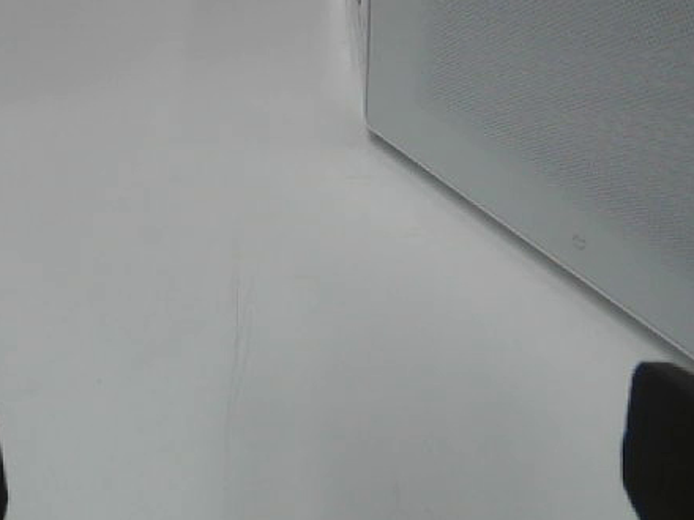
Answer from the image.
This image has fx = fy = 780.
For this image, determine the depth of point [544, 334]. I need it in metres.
0.442 metres
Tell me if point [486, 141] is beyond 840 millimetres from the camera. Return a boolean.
false
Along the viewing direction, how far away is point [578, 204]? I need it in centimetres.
43.0 centimetres
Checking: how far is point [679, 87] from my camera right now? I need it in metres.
0.344 metres
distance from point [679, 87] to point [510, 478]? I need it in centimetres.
19.7 centimetres
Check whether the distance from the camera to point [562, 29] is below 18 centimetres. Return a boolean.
false
